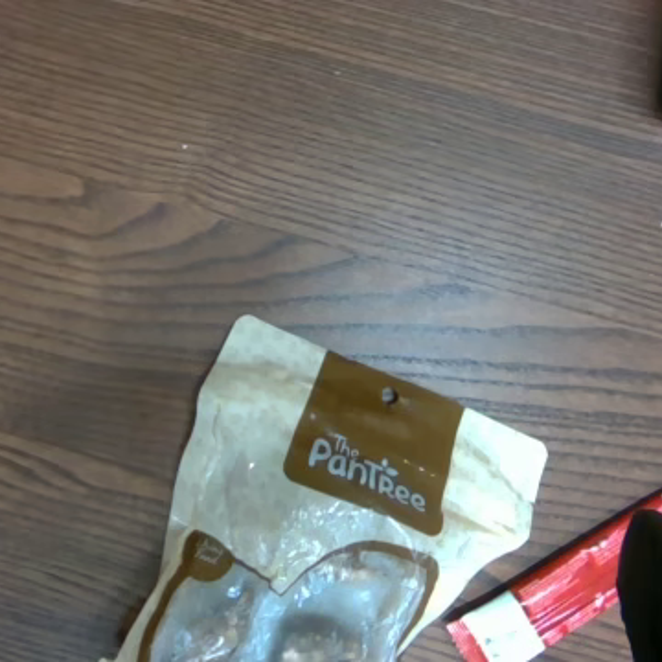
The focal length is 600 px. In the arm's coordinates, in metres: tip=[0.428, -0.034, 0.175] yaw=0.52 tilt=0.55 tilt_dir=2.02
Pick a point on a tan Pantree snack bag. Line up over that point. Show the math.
Tan Pantree snack bag: pixel (357, 486)
Where the gripper would land: (277, 446)
Offset right in the image ≈ 0.034 m
Offset up in the image ≈ -0.016 m
Image right, in the arm's axes = (cos(yaw), sin(yaw)) = (cos(0.52), sin(0.52)) = (0.868, 0.497)
Image up, in the arm's axes = (-sin(yaw), cos(yaw)) = (-0.497, 0.868)
Move = offset right · image right + offset up · image up = 0.034 · (0.868, 0.497) + (-0.016) · (-0.497, 0.868) = (0.037, 0.003) m
Goal = tip + move = (0.428, -0.034) + (0.037, 0.003) = (0.465, -0.031) m
Length of the move = √(0.037² + 0.003²) = 0.037 m
Lined up before moving (within 0.02 m)? 0.037 ≥ 0.02, so no
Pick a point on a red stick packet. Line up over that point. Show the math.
Red stick packet: pixel (554, 598)
Where the gripper would land: (277, 446)
Offset right in the image ≈ 0.126 m
Offset up in the image ≈ -0.068 m
Image right, in the arm's axes = (cos(yaw), sin(yaw)) = (cos(0.52), sin(0.52)) = (0.868, 0.497)
Image up, in the arm's axes = (-sin(yaw), cos(yaw)) = (-0.497, 0.868)
Move = offset right · image right + offset up · image up = 0.126 · (0.868, 0.497) + (-0.068) · (-0.497, 0.868) = (0.143, 0.004) m
Goal = tip + move = (0.428, -0.034) + (0.143, 0.004) = (0.571, -0.030) m
Length of the move = √(0.143² + 0.004²) = 0.143 m
Lined up before moving (within 0.02 m)? 0.143 ≥ 0.02, so no
